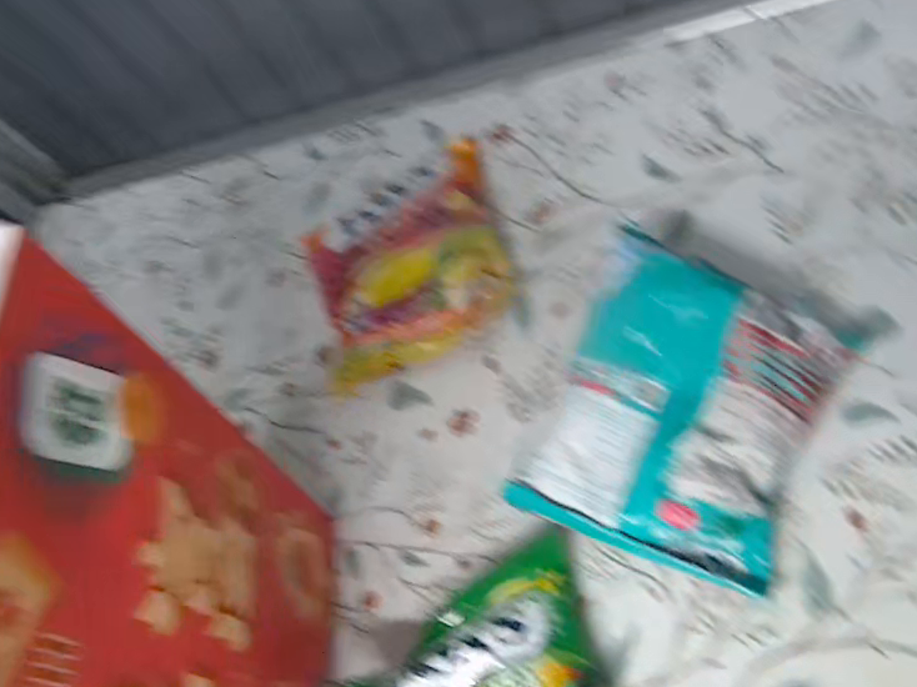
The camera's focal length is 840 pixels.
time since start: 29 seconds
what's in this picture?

a blurry view of a few colorful packets and a big red package on a pale surface with a leafy floral pattern, with a grey ridged panel behind.

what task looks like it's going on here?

probably picking up or sorting the packaged items, though no grasp is visible.

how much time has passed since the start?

29 seconds

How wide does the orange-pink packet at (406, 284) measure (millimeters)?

119 mm.

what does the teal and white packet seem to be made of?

it looks like thin, shiny plastic.

